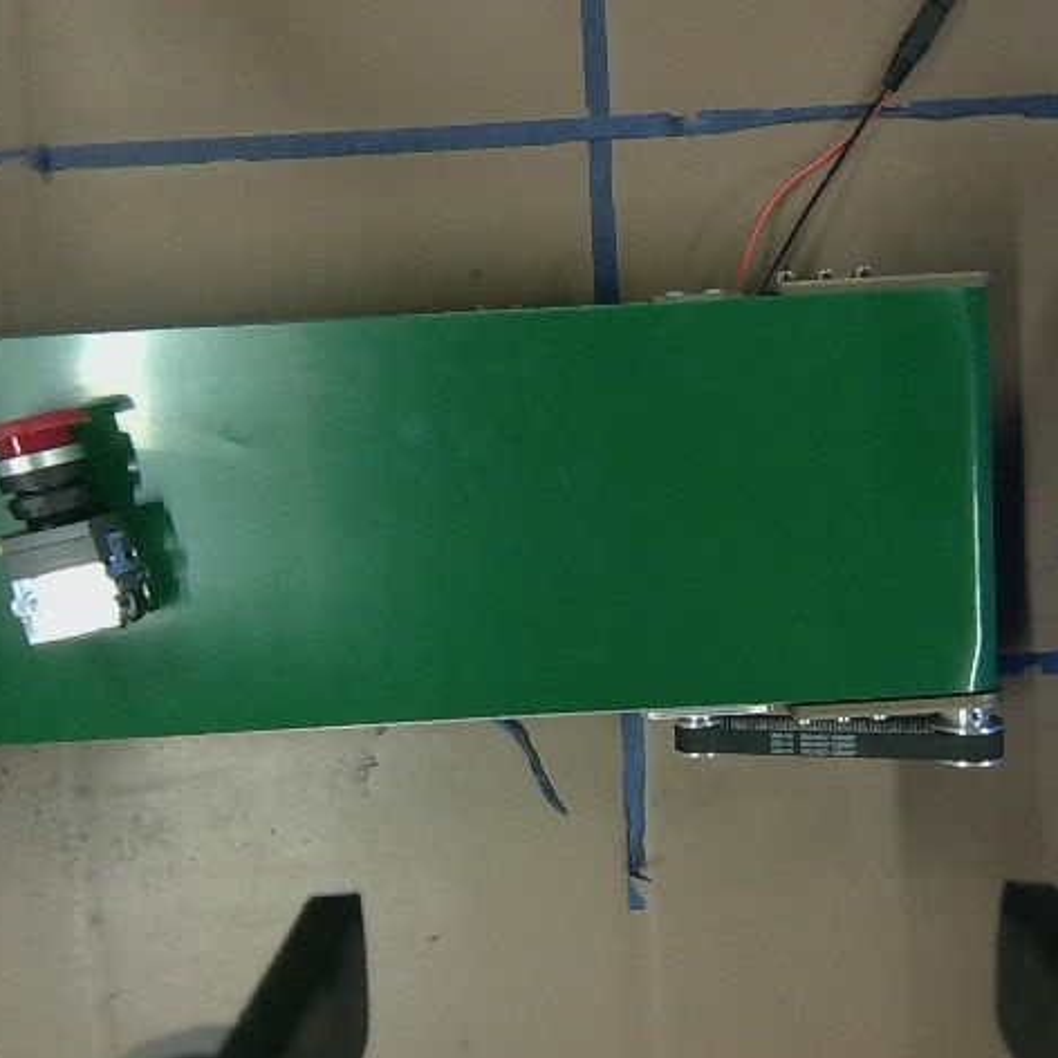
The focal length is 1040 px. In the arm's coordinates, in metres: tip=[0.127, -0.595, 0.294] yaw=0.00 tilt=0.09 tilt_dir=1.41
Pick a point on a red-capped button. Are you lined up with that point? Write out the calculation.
Red-capped button: at (43, 431)
Where the gripper would land: (624, 680)
Error right in the image ≈ -0.204 m
Error up in the image ≈ 0.095 m
Image right, in the arm's axes = (cos(yaw), sin(yaw)) = (cos(0.00), sin(0.00)) = (1.000, 0.000)
Image up, in the arm's axes = (-sin(yaw), cos(yaw)) = (0.000, 1.000)
Move = error right * image right + error up * image up = -0.204 * (1.000, 0.000) + 0.095 * (0.000, 1.000) = (-0.204, 0.095) m
Target = tip + move = (0.127, -0.595) + (-0.204, 0.095) = (-0.077, -0.500) m
Length of the move = sqrt((-0.204)^2 + 0.095^2) = 0.225 m
Lined up (within 0.02 m)? 0.225 >= 0.02, so no
